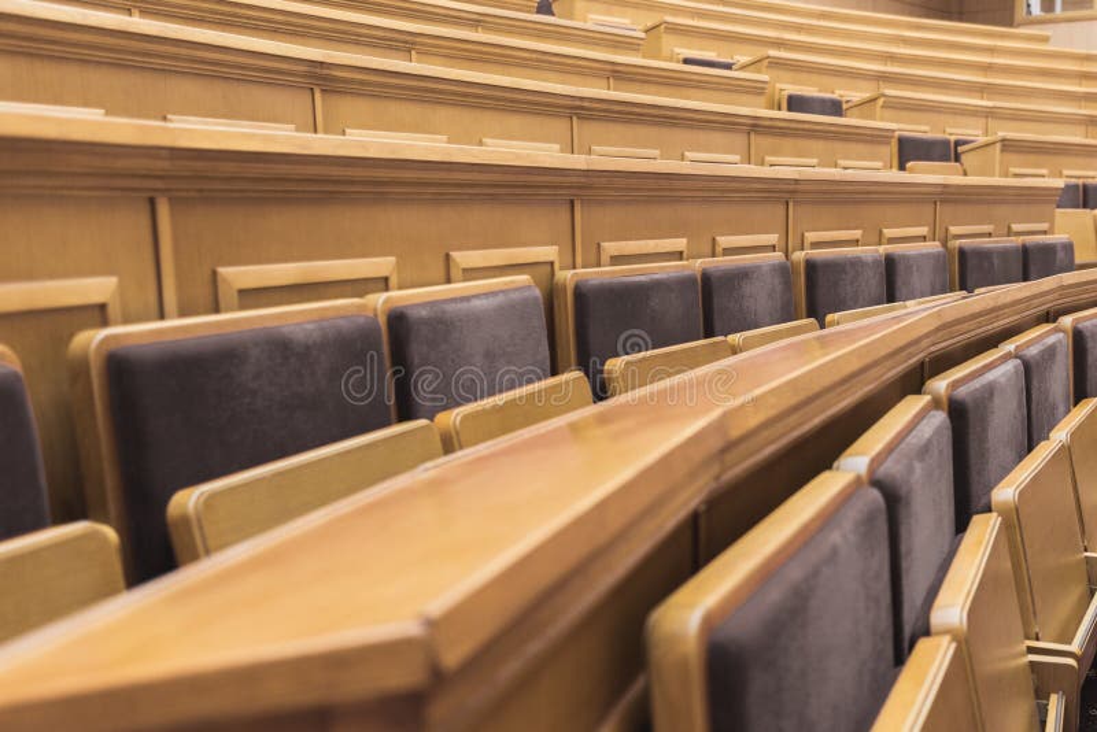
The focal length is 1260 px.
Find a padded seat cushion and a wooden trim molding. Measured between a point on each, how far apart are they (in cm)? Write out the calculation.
Padded seat cushion: pixel (233, 409), depth ≈ 192.1 cm
Wooden trim molding: pixel (299, 276), depth ≈ 229.0 cm
Difference across the image ≈ 23.1 cm
Depth difference = 229.0 - 192.1 = 36.9 cm
Distance = √(difference across the image² + depth difference²) = √(23.1² + 36.9²) = 43.5 cm
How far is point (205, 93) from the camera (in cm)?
285.9
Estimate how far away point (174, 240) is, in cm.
213.0
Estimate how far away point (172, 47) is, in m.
2.735
